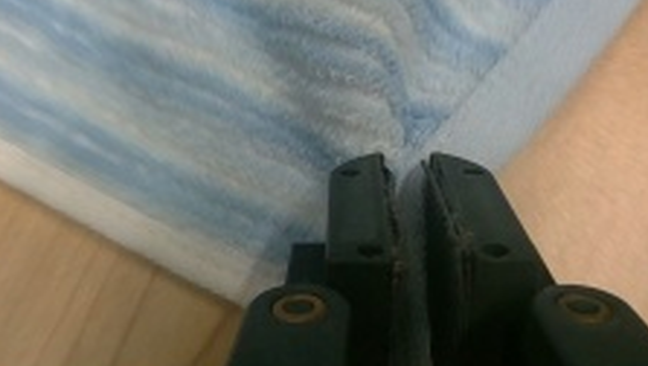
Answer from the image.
point <187, 164> depth from viewpoint	12.9 cm
point <239, 30> depth estimate	13.3 cm
point <123, 338> camera distance	12.1 cm
camera depth of point <364, 50>	12.8 cm
estimated depth of point <155, 97>	13.2 cm
point <56, 271> distance from viewpoint	12.4 cm
